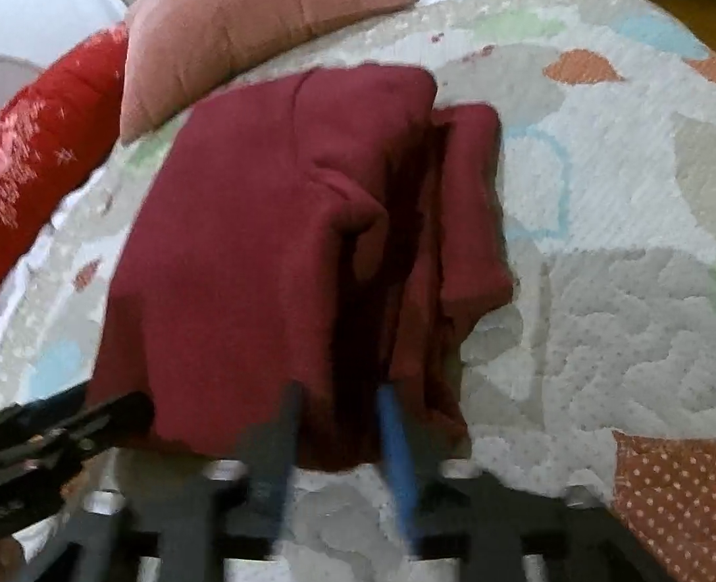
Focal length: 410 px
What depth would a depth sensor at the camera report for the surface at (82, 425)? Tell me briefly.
The surface at (82, 425) sits about 13.2 centimeters away.
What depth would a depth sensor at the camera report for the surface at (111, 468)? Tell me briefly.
The surface at (111, 468) sits about 18.4 centimeters away.
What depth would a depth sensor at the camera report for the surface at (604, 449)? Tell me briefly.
The surface at (604, 449) sits about 11.6 centimeters away.
